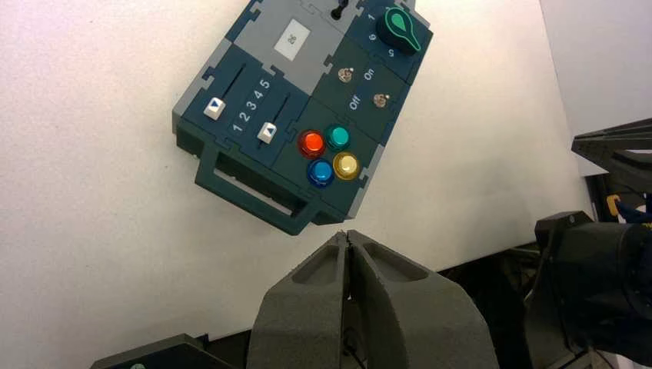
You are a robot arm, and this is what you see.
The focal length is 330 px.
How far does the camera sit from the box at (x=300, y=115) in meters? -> Looks like 0.377 m.
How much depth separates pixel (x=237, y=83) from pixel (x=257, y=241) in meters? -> Just about 0.072 m.
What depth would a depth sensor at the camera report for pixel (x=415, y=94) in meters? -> Close to 0.562 m.
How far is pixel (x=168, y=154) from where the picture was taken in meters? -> Roughly 0.398 m from the viewpoint.
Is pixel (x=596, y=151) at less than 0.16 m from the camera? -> No
